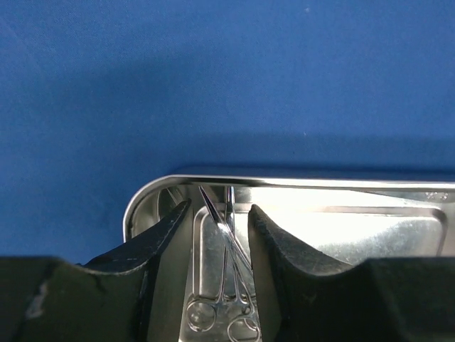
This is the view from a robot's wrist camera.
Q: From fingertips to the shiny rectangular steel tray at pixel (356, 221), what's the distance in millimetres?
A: 99
